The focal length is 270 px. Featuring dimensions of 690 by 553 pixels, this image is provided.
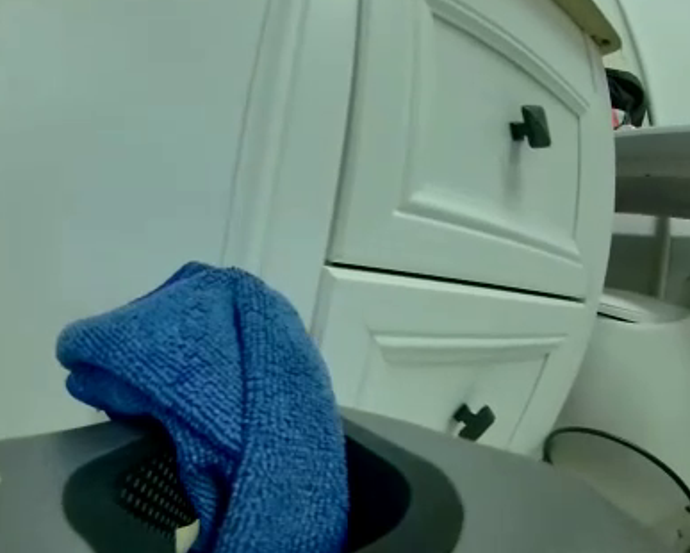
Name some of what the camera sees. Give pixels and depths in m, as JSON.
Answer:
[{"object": "cloth", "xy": [236, 409], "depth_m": 0.059}]

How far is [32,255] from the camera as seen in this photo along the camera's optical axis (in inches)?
3.13

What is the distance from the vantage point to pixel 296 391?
0.224 ft

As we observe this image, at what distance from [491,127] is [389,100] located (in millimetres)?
85

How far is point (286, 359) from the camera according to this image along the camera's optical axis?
7.2 cm

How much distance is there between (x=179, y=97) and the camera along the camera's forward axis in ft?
0.323

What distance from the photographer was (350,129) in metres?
0.130

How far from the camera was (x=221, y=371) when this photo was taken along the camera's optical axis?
64 millimetres

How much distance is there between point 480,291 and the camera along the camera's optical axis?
0.182 m

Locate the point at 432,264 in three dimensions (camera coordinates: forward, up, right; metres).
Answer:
(0.164, 0.007, 0.052)

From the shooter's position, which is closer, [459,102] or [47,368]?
[47,368]

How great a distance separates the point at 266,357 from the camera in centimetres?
7.0

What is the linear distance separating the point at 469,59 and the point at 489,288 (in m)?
0.155

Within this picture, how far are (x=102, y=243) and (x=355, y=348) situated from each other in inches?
5.79

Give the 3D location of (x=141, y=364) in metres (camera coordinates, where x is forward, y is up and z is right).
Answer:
(0.055, -0.024, -0.051)

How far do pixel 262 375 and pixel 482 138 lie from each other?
194 mm

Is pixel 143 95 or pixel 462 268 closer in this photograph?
pixel 143 95

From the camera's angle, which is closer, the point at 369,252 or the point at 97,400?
the point at 97,400
